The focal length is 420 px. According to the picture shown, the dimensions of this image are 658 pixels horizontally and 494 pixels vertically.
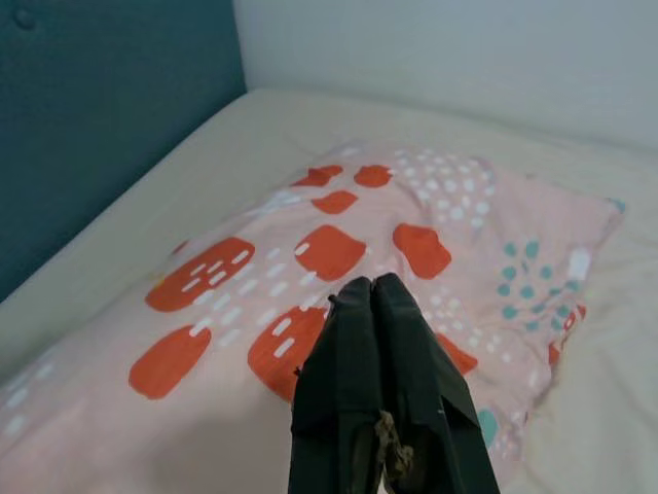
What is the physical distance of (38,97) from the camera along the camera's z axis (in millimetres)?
543

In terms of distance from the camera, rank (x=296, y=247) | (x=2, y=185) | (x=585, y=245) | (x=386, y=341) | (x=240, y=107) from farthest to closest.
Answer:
(x=240, y=107) → (x=2, y=185) → (x=585, y=245) → (x=296, y=247) → (x=386, y=341)

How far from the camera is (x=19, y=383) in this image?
0.305 meters

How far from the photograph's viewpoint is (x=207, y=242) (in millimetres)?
390

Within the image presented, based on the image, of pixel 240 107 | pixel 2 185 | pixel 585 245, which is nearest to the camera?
pixel 585 245

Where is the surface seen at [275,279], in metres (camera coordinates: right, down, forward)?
(-0.043, 0.029, 0.333)

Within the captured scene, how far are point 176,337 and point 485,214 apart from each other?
0.311 meters

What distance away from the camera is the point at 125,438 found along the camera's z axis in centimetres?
25.2

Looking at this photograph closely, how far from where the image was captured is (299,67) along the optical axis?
35.41 inches

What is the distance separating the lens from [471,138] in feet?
2.582

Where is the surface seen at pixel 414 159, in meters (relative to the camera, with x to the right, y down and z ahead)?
(0.096, -0.095, 0.470)

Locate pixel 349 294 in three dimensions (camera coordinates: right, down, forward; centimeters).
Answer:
(0.4, 1.1, 9.2)

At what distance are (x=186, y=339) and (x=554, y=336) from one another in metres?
0.315

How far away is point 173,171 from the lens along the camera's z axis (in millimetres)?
746

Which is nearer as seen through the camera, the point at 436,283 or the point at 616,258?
the point at 436,283

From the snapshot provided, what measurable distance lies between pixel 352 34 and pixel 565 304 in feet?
2.165

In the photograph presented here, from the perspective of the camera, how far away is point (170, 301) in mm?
324

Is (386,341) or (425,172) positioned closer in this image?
(386,341)

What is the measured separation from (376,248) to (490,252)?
4.60 inches

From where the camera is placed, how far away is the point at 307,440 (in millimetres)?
66

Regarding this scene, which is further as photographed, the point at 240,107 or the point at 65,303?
the point at 240,107

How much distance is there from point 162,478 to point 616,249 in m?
0.594

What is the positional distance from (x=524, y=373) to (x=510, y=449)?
60 mm
